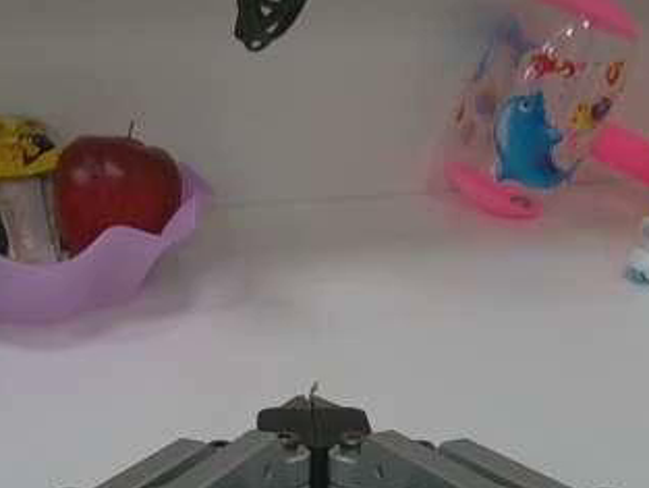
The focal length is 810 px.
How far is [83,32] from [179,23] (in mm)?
67

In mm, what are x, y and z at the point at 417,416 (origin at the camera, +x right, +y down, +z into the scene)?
(43, 80, 382)

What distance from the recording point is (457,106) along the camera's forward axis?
67.4cm

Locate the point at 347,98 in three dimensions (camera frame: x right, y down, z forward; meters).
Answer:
(0.017, -0.114, 0.638)

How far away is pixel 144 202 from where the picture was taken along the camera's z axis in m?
0.466

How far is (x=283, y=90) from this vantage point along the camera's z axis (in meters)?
0.617

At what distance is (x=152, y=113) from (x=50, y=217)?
14.6 centimetres

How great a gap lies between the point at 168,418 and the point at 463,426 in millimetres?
134

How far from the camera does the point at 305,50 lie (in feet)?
2.010

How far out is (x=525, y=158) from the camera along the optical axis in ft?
2.014

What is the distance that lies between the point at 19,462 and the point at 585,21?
1.571ft

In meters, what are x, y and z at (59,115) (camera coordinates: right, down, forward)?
(-0.189, -0.091, 0.564)

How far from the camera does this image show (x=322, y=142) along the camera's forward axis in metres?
0.643

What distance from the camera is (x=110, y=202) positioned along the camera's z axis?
46.0cm

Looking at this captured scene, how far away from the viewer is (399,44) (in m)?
0.639

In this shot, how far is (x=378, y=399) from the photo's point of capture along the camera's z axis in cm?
39.4

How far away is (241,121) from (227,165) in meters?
0.035

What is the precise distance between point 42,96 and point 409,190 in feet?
1.002
